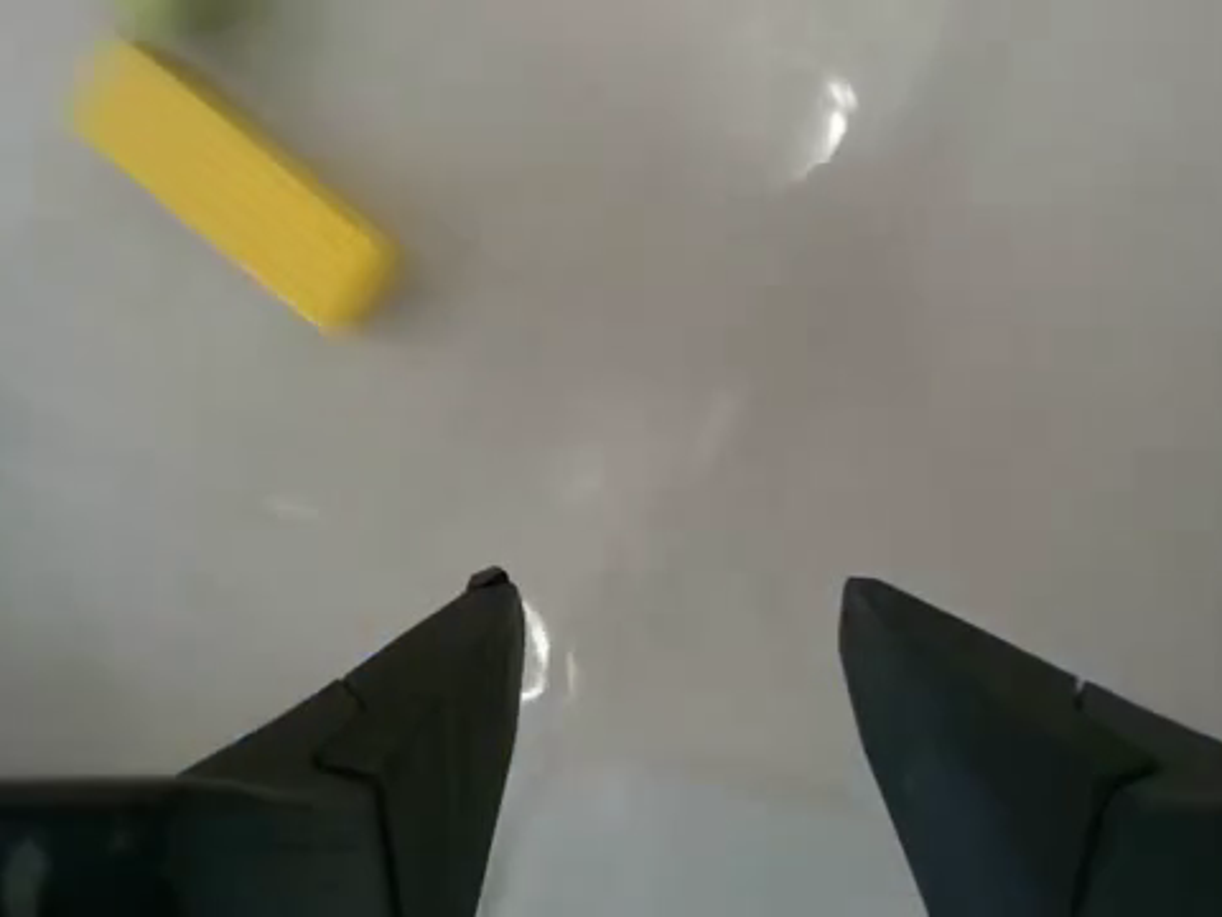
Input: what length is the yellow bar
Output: 83 mm
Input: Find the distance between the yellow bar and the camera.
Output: 194 mm
